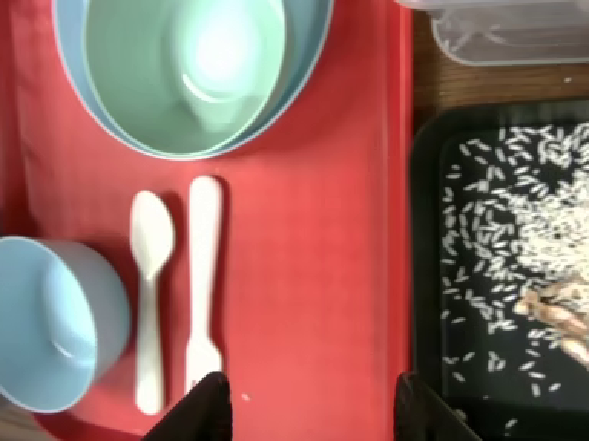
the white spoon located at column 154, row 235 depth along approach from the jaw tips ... 0.21 m
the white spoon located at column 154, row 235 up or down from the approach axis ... down
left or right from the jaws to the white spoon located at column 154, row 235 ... left
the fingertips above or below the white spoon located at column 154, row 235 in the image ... below
